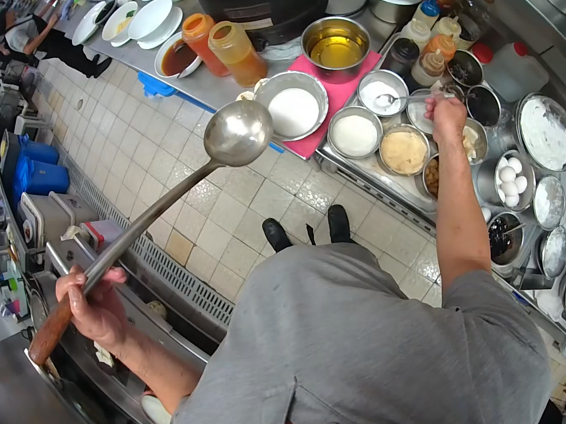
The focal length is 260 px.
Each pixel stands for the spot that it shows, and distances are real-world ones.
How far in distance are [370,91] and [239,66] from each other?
13.16 inches

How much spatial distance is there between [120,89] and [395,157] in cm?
277.7

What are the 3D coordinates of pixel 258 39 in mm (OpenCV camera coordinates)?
(-77, -440, 557)

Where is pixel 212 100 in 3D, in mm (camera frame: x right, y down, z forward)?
(-224, -335, 717)

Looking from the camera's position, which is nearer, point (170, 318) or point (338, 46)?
point (338, 46)

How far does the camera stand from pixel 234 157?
1.366 ft

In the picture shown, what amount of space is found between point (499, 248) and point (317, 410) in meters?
0.719

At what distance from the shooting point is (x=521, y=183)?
466 millimetres

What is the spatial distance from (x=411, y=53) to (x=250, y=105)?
14.16 inches

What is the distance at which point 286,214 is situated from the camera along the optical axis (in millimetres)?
1619

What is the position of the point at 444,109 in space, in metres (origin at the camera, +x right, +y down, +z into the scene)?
(0.310, -0.206, 0.408)

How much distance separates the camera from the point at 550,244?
1.690 ft

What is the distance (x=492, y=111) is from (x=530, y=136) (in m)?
0.129

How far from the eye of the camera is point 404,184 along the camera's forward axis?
0.603 m

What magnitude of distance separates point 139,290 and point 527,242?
2448mm

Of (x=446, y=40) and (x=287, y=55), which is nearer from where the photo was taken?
(x=446, y=40)

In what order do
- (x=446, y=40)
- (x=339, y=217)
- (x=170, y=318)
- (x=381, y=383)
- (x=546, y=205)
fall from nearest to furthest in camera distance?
(x=381, y=383)
(x=446, y=40)
(x=546, y=205)
(x=339, y=217)
(x=170, y=318)

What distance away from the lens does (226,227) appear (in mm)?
1709

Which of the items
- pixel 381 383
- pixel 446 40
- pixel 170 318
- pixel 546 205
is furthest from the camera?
pixel 170 318

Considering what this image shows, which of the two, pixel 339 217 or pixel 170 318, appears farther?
pixel 170 318

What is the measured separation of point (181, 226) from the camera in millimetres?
1822

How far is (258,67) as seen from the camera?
0.577 meters

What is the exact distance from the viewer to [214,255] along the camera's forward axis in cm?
175.8
